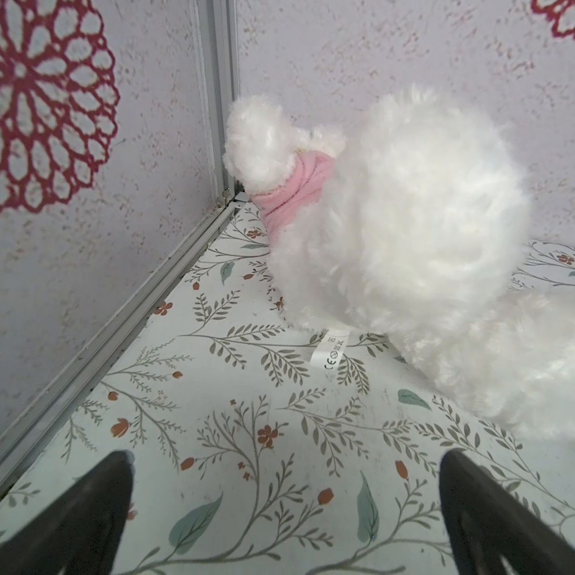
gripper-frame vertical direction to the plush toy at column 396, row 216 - up
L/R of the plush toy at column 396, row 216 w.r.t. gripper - right
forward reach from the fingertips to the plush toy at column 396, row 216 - 3.3 cm
